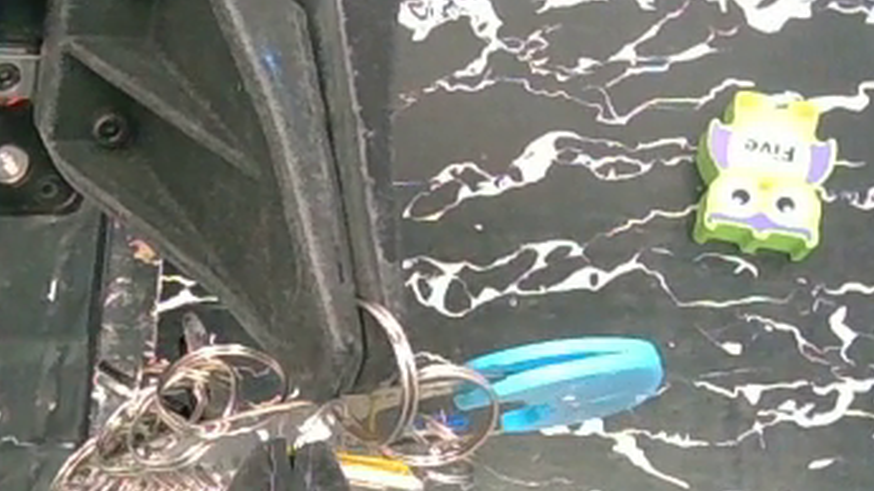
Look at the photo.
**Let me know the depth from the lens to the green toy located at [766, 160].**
roughly 43.4 centimetres

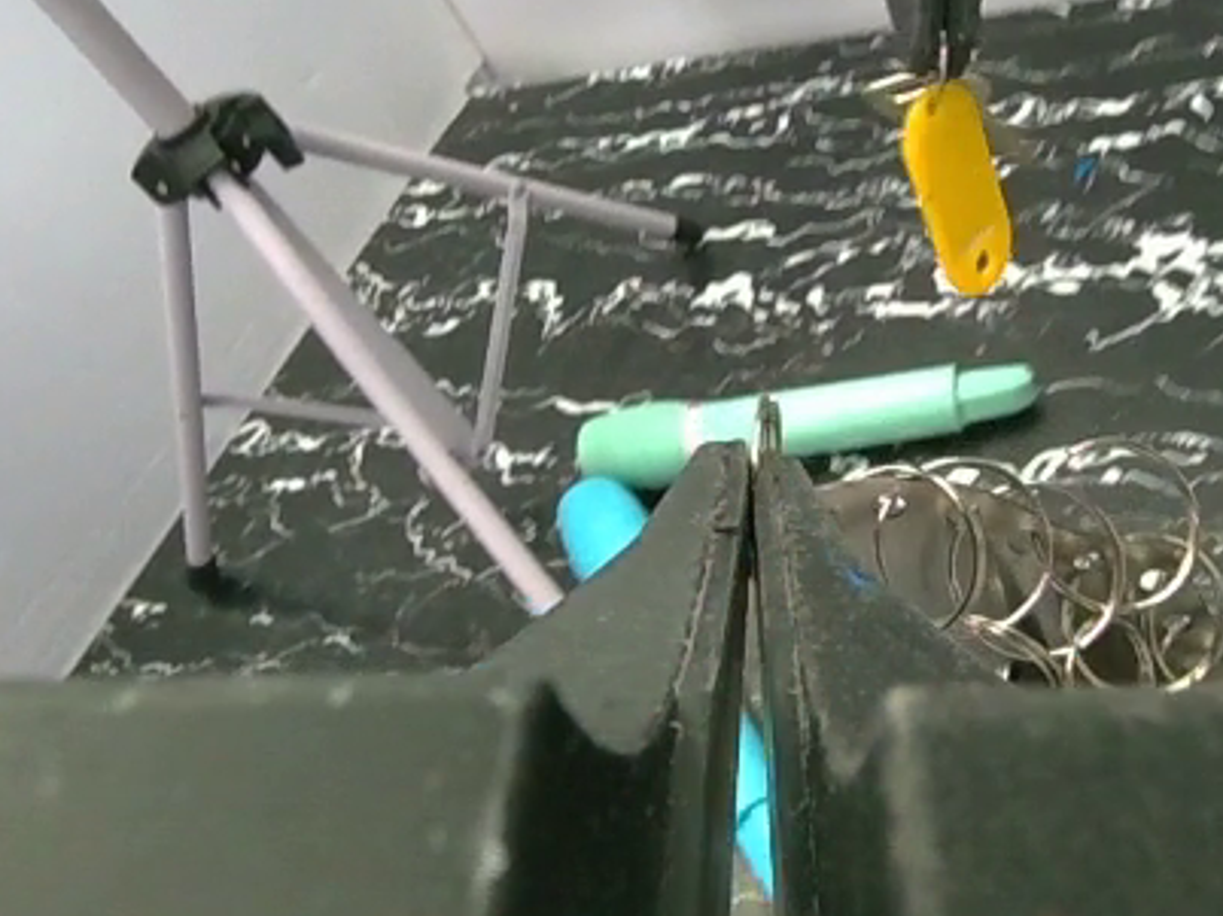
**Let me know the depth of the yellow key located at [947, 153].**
roughly 24.4 centimetres

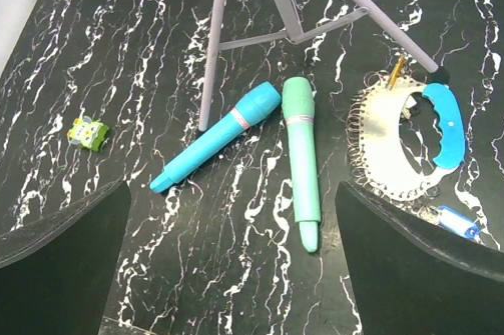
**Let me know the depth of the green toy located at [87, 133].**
roughly 68.4 centimetres

